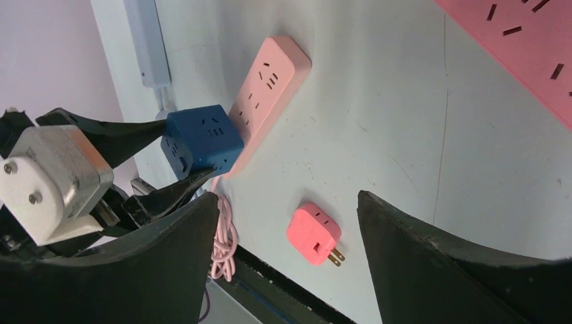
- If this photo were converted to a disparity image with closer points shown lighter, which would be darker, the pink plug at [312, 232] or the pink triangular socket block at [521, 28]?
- The pink plug
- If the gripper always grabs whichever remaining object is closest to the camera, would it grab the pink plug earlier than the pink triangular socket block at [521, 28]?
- No
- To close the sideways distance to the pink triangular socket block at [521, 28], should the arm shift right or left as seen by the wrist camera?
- Right
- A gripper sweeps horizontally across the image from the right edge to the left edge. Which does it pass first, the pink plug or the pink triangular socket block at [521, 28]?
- The pink triangular socket block
